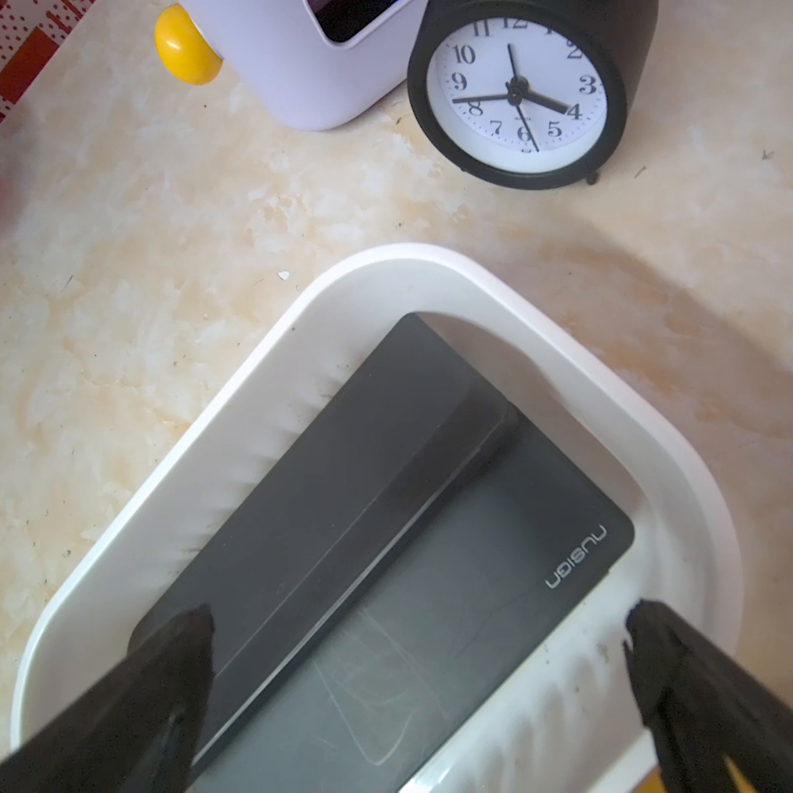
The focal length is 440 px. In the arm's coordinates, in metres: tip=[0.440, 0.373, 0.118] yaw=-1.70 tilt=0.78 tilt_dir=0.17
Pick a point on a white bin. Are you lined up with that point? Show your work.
White bin: pixel (571, 700)
Going straight down, the gripper lands at: (473, 596)
Error right in the image ≈ 0.031 m
Error up in the image ≈ -0.031 m
Image right, in the arm's axes = (cos(yaw), sin(yaw)) = (cos(-1.70), sin(-1.70)) = (-0.129, -0.992)
Image up, in the arm's axes = (-sin(yaw), cos(yaw)) = (0.992, -0.129)
Move = error right × image right + error up × image up = 0.031 × (-0.129, -0.992) + (-0.031) × (0.992, -0.129) = (-0.035, -0.027) m
New position = tip + move = (0.440, 0.373) + (-0.035, -0.027) = (0.405, 0.346) m
Length of the move = √((-0.035)² + (-0.027)²) = 0.044 m
Lined up (within 0.02 m)? 0.044 ≥ 0.02, so no
